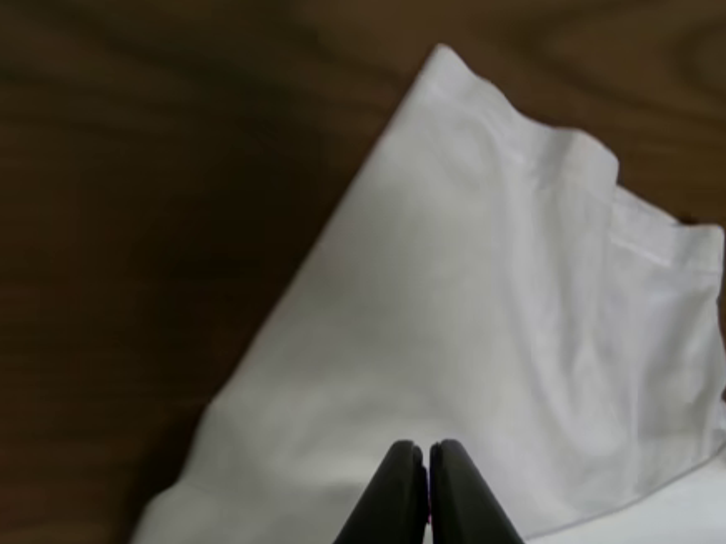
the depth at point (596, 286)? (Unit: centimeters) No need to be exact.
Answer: Roughly 21 centimeters
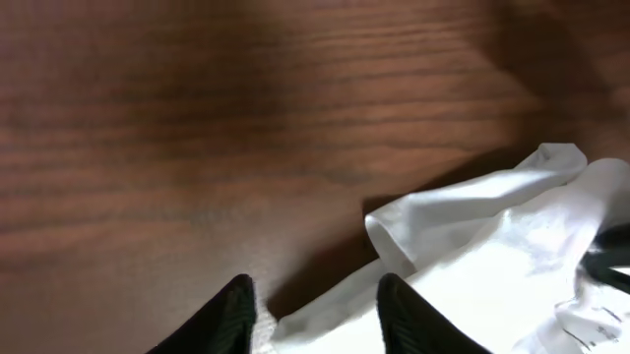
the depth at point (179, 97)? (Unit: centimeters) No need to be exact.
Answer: Roughly 17 centimeters
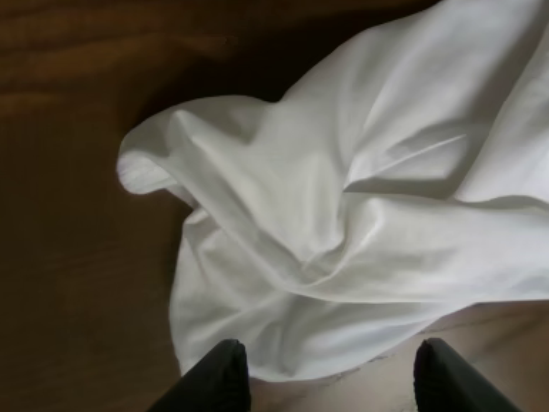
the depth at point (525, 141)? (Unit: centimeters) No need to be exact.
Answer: Roughly 19 centimeters
